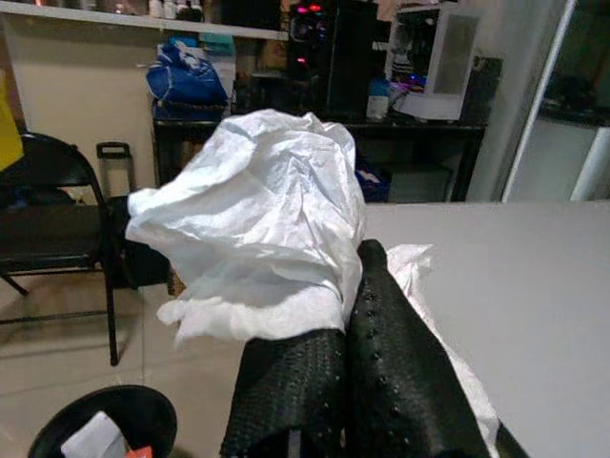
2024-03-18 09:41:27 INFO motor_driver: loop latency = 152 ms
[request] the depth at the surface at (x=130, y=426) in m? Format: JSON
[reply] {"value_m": 0.850}
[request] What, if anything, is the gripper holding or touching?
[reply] The gripper is holding a crumpled piece of thin white material that looks like tissue.
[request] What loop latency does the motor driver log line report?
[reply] 152 ms
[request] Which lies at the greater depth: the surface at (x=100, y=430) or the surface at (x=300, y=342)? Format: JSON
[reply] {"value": "surface at (x=100, y=430)"}
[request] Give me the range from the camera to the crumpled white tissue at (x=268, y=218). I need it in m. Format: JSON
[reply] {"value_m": 0.081}
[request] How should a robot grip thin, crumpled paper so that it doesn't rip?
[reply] Pinch it gently and move slowly.
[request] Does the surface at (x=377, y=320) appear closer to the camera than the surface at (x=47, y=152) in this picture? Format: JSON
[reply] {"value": true}
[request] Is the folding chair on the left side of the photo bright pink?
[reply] No, it's black.
